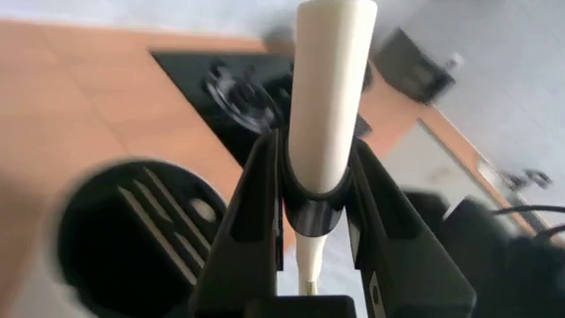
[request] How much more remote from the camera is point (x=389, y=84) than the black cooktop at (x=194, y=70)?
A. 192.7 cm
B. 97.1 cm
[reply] B
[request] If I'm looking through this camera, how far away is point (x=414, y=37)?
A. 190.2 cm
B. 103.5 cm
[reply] A
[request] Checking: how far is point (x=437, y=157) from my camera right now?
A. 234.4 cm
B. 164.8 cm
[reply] B
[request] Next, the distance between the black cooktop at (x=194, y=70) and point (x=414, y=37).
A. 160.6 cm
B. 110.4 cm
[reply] A
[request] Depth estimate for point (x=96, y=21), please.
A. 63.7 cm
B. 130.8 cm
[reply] A
